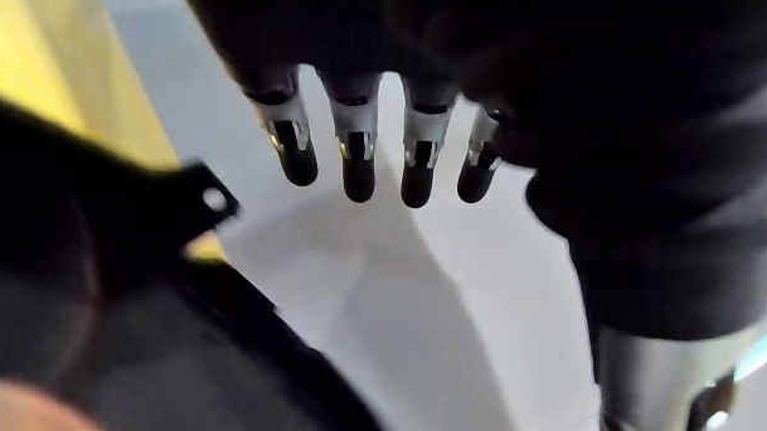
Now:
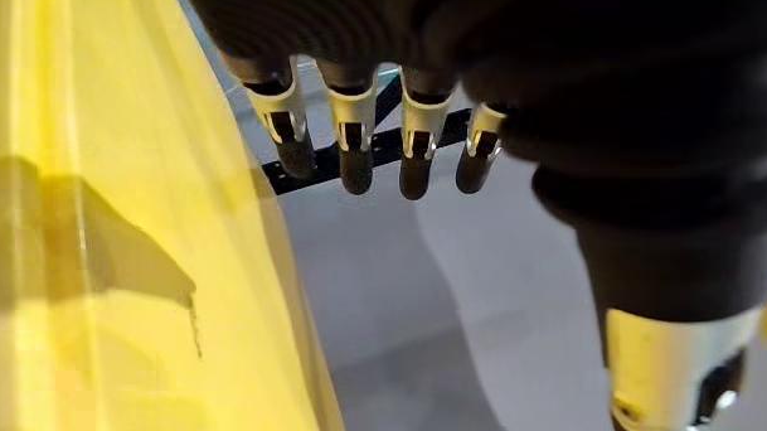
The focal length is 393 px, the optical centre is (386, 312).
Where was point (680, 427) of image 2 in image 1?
on the gripper
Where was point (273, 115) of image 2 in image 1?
on the gripper
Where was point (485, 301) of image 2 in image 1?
hidden
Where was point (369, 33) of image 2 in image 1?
on the gripper
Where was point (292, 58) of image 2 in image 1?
on the gripper
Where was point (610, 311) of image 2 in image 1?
on the gripper
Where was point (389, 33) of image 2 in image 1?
on the gripper
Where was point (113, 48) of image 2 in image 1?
out of view
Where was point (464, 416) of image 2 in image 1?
[399, 275]
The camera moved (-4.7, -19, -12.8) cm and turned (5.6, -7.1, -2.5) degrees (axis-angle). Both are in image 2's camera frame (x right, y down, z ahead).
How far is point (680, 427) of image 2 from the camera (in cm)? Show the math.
Same point in image 1: it moves with the camera, so can't triangulate
Depth ~ 10.4 cm
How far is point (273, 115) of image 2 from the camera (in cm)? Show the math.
Same point in image 1: it moves with the camera, so can't triangulate
Depth ~ 13.9 cm
